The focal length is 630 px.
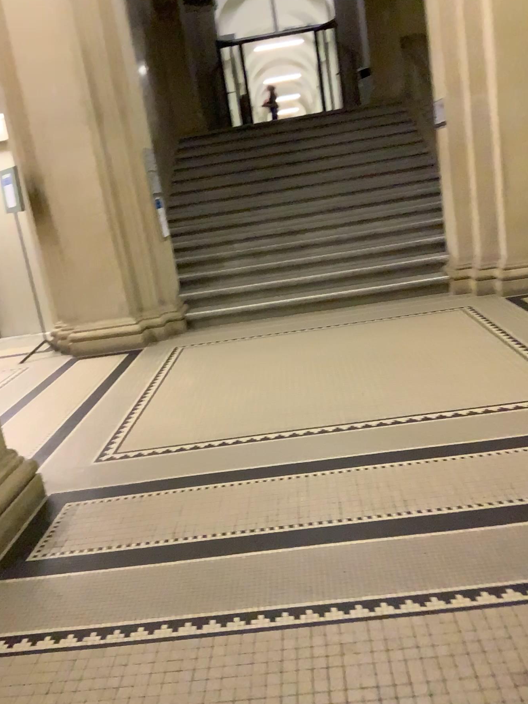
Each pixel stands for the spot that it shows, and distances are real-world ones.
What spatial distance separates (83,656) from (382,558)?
1039 millimetres

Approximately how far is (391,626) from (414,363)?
255cm

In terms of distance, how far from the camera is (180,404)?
4183 millimetres

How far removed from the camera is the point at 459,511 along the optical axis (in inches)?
97.5

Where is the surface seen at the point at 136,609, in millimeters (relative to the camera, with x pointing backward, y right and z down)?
(-2191, -438, 881)

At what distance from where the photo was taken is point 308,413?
3.73m

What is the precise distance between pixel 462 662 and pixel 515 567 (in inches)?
18.5

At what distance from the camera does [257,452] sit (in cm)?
332

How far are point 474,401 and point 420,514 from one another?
47.8 inches

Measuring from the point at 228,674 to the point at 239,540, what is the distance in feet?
2.26

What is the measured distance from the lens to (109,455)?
356cm

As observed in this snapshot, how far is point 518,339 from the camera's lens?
4.41 metres

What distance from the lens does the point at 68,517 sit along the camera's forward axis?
9.63 ft

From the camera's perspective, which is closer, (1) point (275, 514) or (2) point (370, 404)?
(1) point (275, 514)

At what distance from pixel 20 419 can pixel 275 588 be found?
9.23ft

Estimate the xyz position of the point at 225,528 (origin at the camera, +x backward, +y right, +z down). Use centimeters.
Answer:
(-262, -16, 73)

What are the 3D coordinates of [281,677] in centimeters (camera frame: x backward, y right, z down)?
(-181, 5, 92)

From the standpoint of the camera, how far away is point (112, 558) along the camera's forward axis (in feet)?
8.22

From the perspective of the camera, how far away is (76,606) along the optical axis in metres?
2.25
